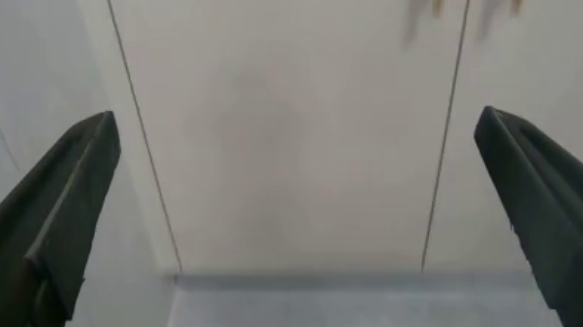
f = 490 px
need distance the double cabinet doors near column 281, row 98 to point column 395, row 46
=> The direct distance between the double cabinet doors near column 281, row 98 and point column 395, row 46 works out to 14.5 centimeters.
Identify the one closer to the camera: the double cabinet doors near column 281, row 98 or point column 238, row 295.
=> Of point column 238, row 295 and the double cabinet doors near column 281, row 98, the one nearer the lens is the double cabinet doors near column 281, row 98.
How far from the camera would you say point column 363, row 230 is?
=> The range from the camera to point column 363, row 230 is 72.8 centimeters.
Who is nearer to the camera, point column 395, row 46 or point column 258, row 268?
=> Of point column 395, row 46 and point column 258, row 268, the one in front from the camera's view is point column 395, row 46.
